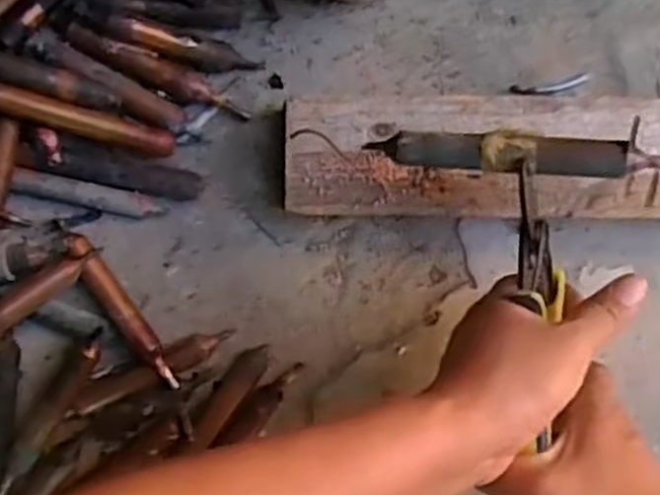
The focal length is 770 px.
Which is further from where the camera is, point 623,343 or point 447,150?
point 623,343

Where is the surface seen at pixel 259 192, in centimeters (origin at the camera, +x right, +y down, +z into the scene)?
(-4.7, -3.6, 50.9)

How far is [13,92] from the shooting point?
452 mm

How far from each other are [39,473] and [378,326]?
0.246 metres

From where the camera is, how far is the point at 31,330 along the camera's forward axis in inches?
19.48

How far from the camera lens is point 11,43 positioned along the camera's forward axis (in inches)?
18.53

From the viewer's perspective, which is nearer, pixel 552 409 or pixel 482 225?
pixel 552 409

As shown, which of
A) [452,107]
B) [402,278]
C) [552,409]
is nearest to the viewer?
[552,409]

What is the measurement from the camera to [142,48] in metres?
0.482

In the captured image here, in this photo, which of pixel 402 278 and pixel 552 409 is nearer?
pixel 552 409

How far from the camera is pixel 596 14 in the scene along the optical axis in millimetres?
526

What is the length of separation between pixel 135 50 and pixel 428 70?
19.2cm

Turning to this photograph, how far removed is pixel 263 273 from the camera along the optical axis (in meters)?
0.516

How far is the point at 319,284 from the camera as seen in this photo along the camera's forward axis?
0.518m

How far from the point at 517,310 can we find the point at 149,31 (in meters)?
0.278

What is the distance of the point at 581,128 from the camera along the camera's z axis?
473 millimetres

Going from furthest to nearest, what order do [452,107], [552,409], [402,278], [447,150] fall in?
1. [402,278]
2. [452,107]
3. [447,150]
4. [552,409]

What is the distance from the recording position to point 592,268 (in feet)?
1.753

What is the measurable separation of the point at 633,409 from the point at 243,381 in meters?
0.255

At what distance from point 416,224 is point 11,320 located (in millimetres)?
271

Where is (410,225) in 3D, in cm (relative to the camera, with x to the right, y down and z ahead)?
(5.2, -1.4, 52.1)

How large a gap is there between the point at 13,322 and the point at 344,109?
0.246 meters

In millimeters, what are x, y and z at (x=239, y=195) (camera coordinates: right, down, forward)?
(-60, -34, 509)
